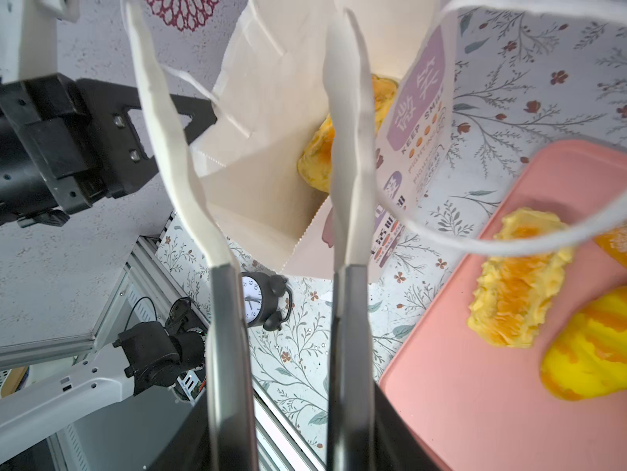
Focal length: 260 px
range to the white paper bag near (x=266, y=102) ... 0.228 metres
the surface at (x=59, y=296) distance to camera ... 0.543 metres
camera-to-surface at (x=605, y=340) distance ... 0.268 metres
the yellow roll near (x=604, y=342) distance from lens ... 0.268 metres
the surface at (x=569, y=83) range from camera ... 0.336 metres
the surface at (x=105, y=65) distance from viewpoint ... 0.414 metres
proximity winner the surface at (x=408, y=183) vs the surface at (x=281, y=454) ... The surface at (x=408, y=183)
